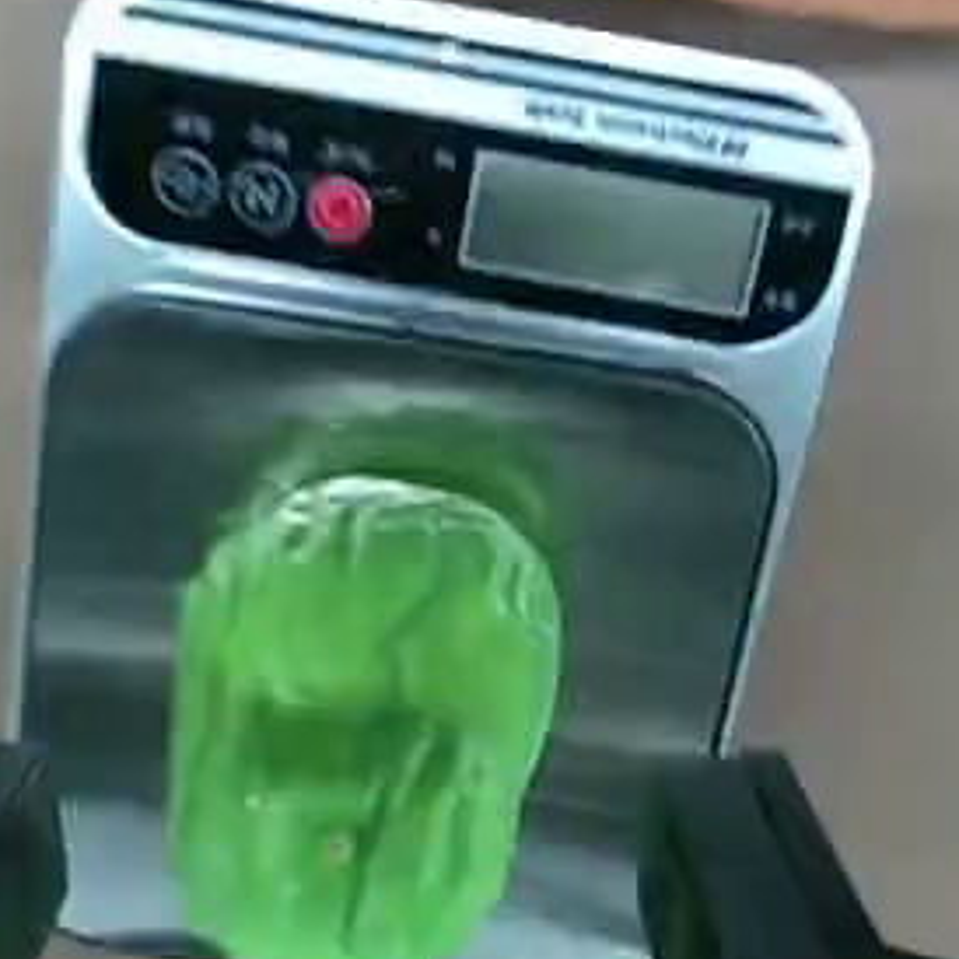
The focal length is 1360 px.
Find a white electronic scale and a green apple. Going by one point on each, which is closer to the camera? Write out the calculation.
White electronic scale: at (463, 204), depth: about 24.9 cm
Green apple: at (362, 726), depth: about 19.3 cm
Depths: 19.3 < 24.9
Answer: green apple
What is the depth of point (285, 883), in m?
0.193
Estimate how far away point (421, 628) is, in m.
0.202
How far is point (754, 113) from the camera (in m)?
0.242
